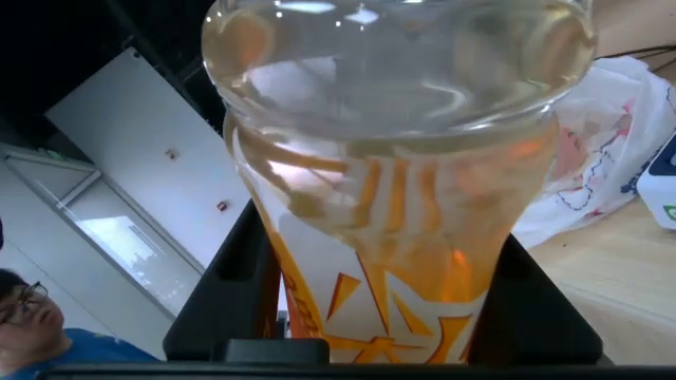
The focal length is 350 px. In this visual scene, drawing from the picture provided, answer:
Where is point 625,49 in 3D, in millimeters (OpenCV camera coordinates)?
(546, -264, 651)

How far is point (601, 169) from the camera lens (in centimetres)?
38.0

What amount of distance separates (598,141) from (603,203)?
0.094 metres

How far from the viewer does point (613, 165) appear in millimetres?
376

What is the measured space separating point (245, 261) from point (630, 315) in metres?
0.373

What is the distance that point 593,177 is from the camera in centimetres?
38.6

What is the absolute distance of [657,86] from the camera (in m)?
0.393

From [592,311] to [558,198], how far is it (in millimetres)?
137

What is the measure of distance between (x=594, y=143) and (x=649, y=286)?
0.673ft

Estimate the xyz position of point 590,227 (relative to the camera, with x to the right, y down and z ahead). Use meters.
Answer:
(0.290, 0.044, 0.393)

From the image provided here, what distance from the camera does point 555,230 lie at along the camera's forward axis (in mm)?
402

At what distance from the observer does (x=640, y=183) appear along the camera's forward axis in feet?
1.047

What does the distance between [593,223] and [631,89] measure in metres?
0.175

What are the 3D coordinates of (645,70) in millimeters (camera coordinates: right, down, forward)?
(373, -143, 416)

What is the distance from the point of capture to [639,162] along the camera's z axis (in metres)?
0.373

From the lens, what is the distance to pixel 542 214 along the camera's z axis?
1.406 ft

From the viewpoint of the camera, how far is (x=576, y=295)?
0.361 meters
